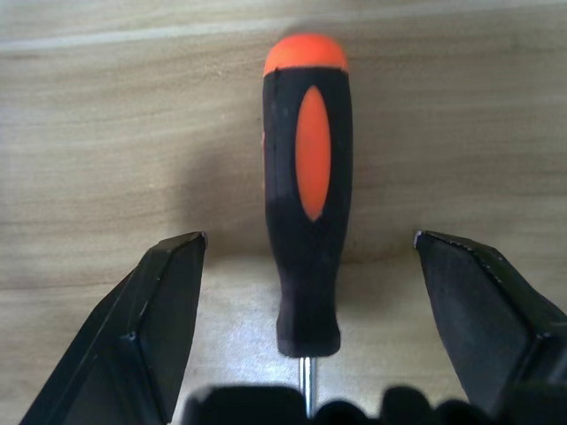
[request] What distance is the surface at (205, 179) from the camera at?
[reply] It's 11.5 centimetres away.
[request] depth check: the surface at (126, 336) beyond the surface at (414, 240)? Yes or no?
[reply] no
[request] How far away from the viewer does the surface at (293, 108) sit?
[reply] The depth is 9.0 centimetres.
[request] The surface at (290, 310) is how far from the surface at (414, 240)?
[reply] About 4.5 centimetres, straight-line.
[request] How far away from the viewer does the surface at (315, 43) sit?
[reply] 9.2 centimetres.
